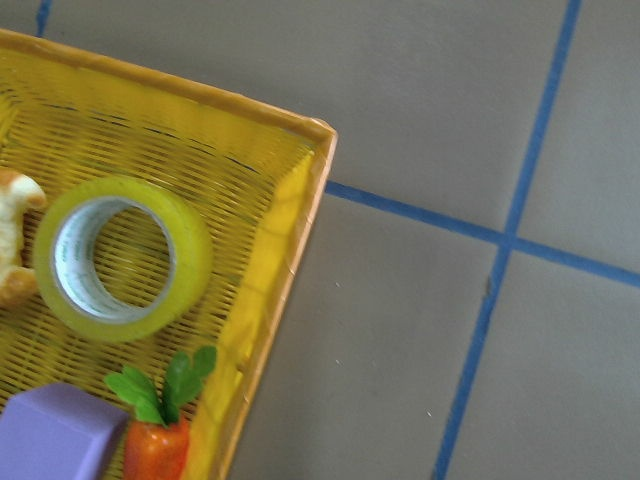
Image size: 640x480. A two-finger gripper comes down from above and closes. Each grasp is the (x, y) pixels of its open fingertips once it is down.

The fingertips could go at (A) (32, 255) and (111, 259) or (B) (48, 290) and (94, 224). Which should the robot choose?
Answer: A

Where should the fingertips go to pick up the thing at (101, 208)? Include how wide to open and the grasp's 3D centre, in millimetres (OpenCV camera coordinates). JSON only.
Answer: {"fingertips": [[134, 292], [134, 349]], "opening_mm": 41, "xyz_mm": [-135, 60, 333]}

